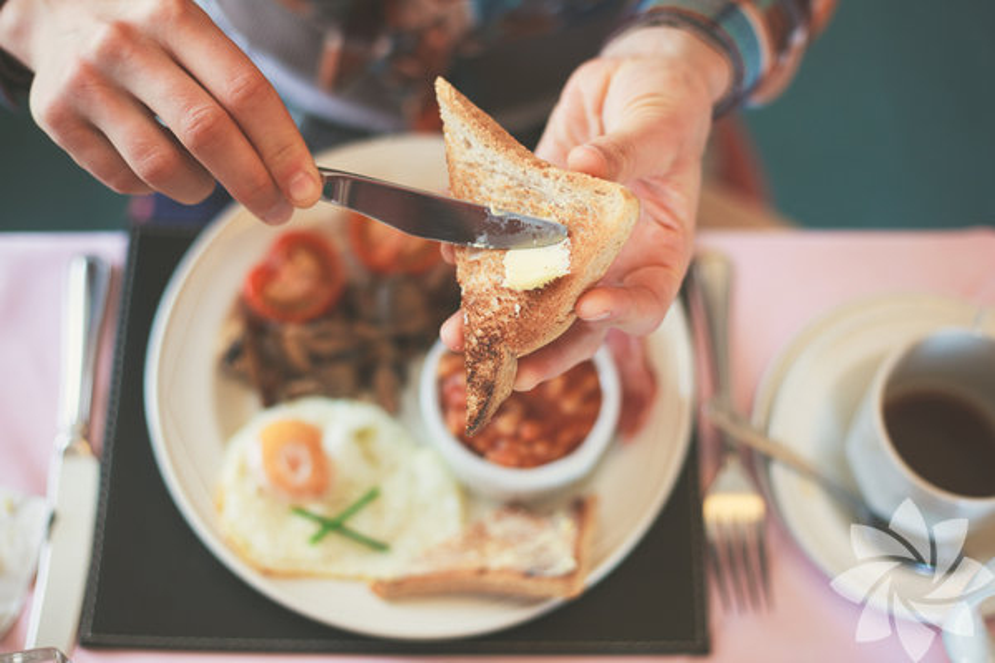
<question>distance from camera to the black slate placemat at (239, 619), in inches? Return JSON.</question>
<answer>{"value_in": 20.7}</answer>
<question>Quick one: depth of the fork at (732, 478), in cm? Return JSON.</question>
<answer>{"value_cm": 54.5}</answer>
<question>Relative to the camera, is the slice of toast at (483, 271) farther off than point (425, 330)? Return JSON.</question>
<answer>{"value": false}</answer>
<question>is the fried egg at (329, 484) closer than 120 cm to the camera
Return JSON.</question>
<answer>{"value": true}</answer>
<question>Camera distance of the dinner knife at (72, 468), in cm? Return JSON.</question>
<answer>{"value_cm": 54.1}</answer>
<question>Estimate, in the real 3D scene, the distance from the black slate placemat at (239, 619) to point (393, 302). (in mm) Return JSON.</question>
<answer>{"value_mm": 176}</answer>
